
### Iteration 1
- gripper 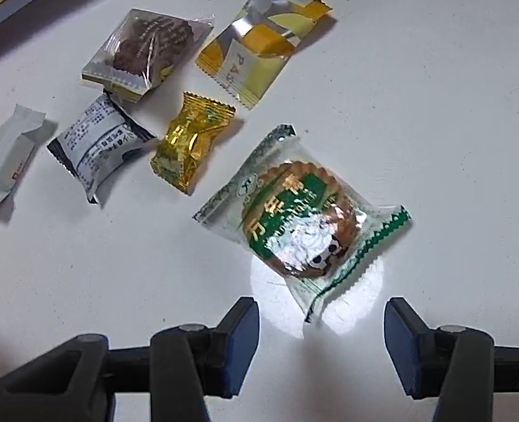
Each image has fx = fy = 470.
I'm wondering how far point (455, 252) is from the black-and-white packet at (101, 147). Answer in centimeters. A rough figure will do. 20 cm
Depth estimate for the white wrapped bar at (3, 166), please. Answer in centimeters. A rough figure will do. 28 cm
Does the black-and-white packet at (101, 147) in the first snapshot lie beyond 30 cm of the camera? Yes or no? no

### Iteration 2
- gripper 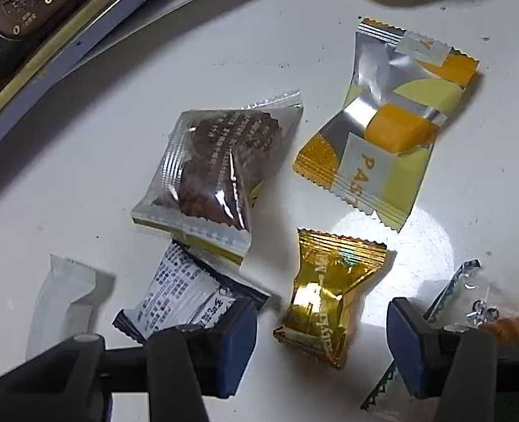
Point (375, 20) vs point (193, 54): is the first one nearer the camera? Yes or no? yes
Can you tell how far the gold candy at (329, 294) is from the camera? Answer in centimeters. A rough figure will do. 17 cm
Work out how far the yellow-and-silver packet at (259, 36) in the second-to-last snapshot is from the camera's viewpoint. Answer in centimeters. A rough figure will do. 25 cm
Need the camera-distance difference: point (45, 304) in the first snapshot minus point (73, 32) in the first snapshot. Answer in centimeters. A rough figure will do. -6 cm
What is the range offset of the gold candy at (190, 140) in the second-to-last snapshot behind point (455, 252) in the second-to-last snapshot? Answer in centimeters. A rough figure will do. 4 cm
